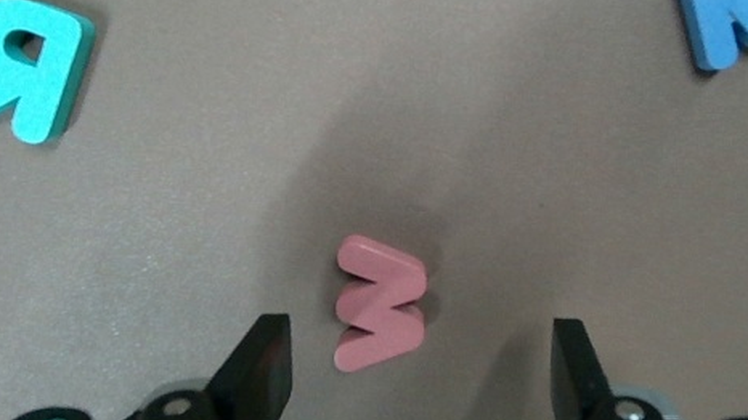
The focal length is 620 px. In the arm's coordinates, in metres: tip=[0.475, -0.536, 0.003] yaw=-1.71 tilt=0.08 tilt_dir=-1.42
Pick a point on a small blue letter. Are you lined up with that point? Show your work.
Small blue letter: at (42, 87)
Where the gripper would land: (419, 354)
Error right in the image ≈ -0.093 m
Error up in the image ≈ 0.075 m
Image right, in the arm's axes = (cos(yaw), sin(yaw)) = (cos(-1.71), sin(-1.71)) = (-0.139, -0.990)
Image up, in the arm's axes = (-sin(yaw), cos(yaw)) = (0.990, -0.139)
Move = error right × image right + error up × image up = -0.093 × (-0.139, -0.990) + 0.075 × (0.990, -0.139) = (0.087, 0.082) m
New position = tip + move = (0.475, -0.536) + (0.087, 0.082) = (0.562, -0.454) m
Length of the move = √(0.087² + 0.082²) = 0.120 m
Lined up (within 0.02 m)? 0.120 ≥ 0.02, so no
